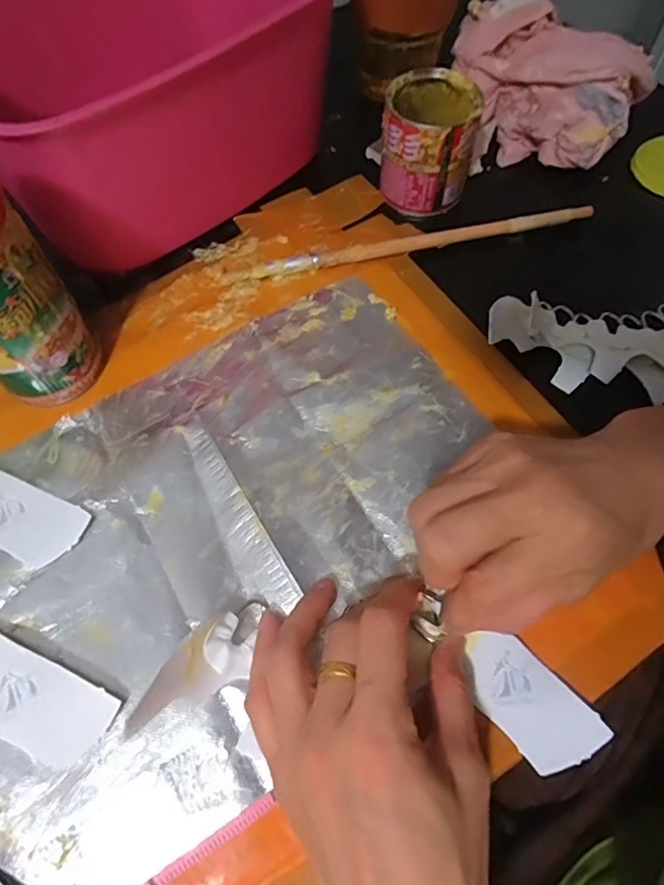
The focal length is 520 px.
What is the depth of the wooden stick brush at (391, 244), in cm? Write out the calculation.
Opposite edges: (228, 278), (594, 211)
Physical size across the line of sight ≈ 26.0 cm
Size in the image = sqrt((594 - 228)^2 + (278 - 211)^2) = 372 px
Depth = focal length * physical size / size in the image = 520 * 26.0 / 372 = 36.3 cm
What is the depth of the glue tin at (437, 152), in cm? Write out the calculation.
Opposite edges: (439, 67), (416, 218)
Physical size across the line of sight ≈ 11.0 cm
Size in the image = sqrt((439 - 416)^2 + (218 - 67)^2) = 153 px
Depth = focal length * physical size / size in the image = 520 * 11.0 / 153 = 37.4 cm
